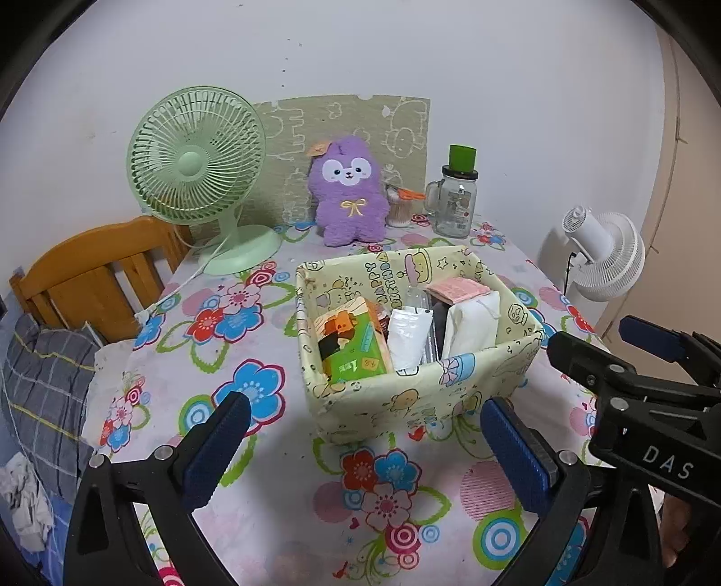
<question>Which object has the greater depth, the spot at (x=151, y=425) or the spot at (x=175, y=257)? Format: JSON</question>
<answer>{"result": "spot at (x=175, y=257)"}</answer>
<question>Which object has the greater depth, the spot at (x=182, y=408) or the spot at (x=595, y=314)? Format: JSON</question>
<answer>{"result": "spot at (x=595, y=314)"}</answer>
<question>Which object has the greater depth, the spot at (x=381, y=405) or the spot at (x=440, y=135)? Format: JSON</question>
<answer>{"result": "spot at (x=440, y=135)"}</answer>
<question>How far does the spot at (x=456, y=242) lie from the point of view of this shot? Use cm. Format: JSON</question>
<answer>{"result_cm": 51.3}</answer>
